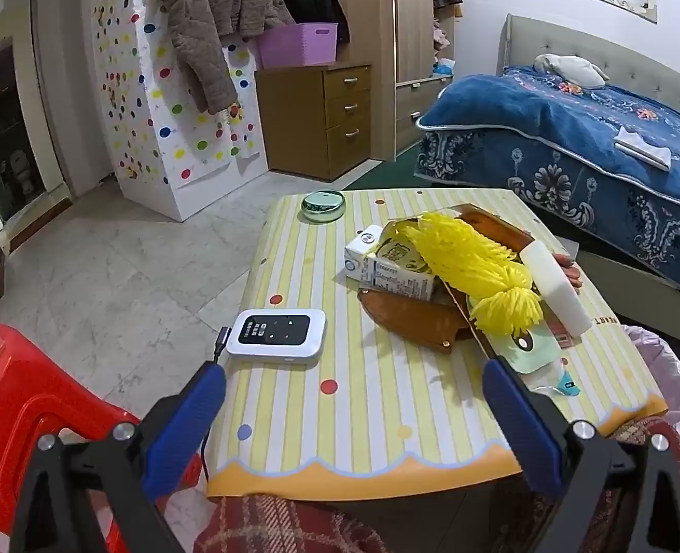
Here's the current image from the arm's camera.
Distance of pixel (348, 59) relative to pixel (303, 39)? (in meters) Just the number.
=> 0.383
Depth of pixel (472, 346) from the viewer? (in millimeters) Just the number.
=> 289
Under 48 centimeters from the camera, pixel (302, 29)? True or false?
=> false
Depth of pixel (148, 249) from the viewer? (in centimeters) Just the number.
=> 125.4
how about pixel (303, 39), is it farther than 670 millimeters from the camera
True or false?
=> true
